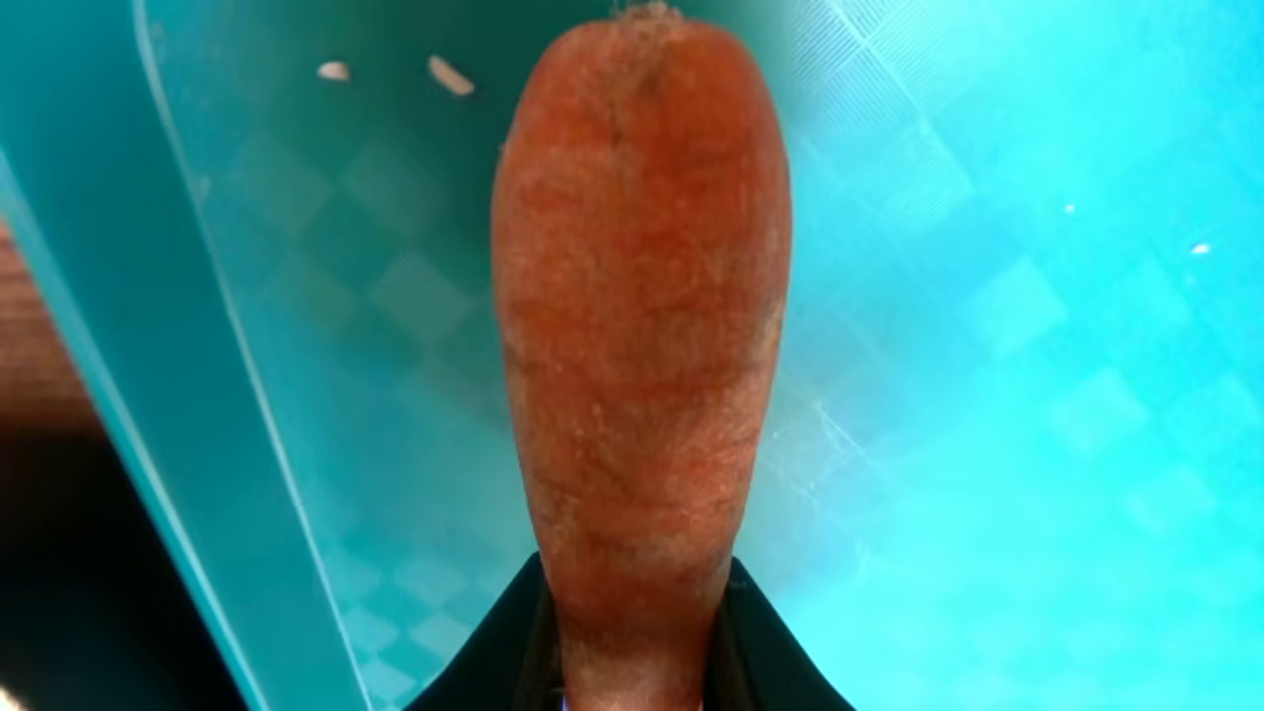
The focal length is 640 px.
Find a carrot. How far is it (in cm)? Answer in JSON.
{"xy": [642, 178], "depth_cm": 5.7}
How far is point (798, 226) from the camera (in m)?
0.089
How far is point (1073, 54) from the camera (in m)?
0.077
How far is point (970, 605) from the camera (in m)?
0.125
